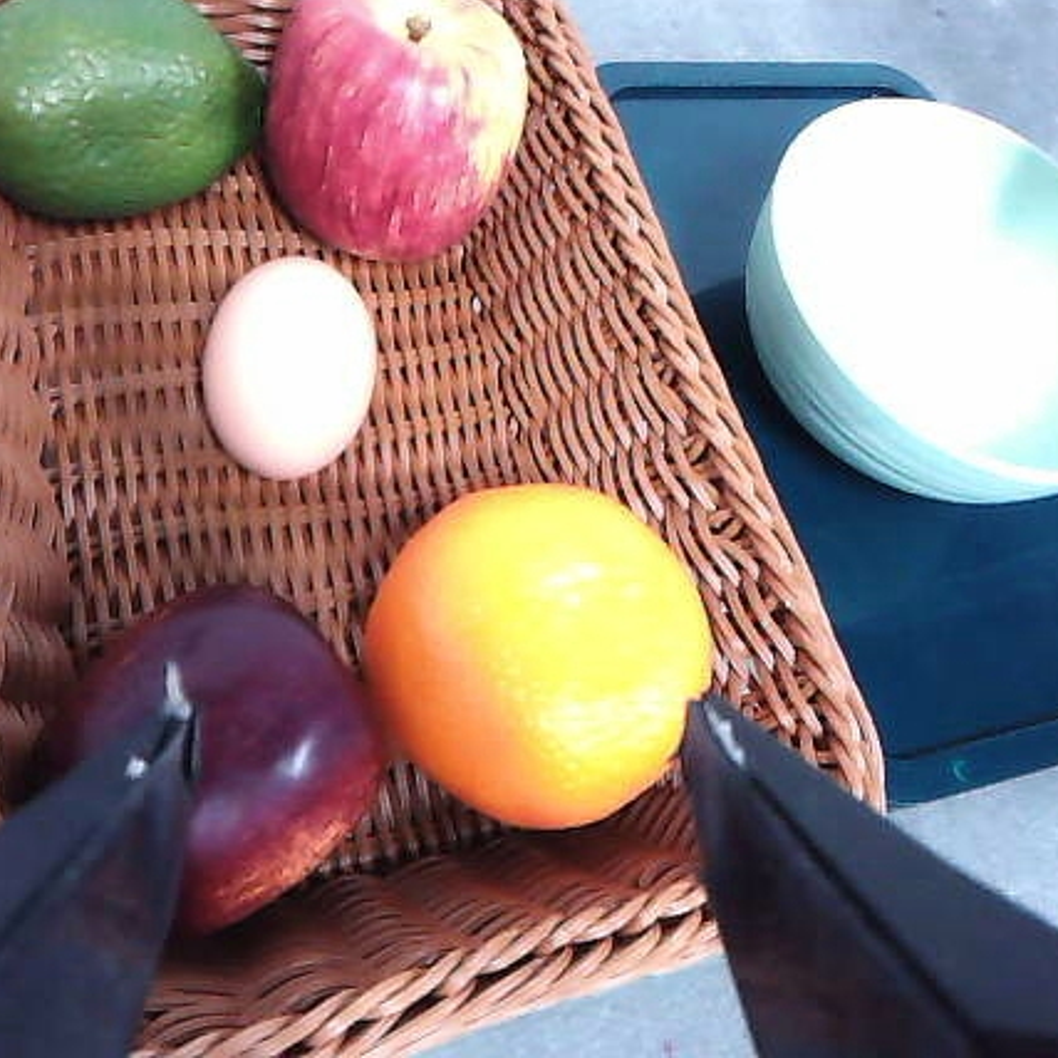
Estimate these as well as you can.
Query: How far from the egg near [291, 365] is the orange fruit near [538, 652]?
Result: 9.4 cm
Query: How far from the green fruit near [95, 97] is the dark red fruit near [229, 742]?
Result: 16.5 cm
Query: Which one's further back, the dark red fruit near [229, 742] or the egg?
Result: the egg
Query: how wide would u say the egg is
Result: 4.3 cm
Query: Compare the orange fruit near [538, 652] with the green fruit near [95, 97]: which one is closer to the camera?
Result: the orange fruit
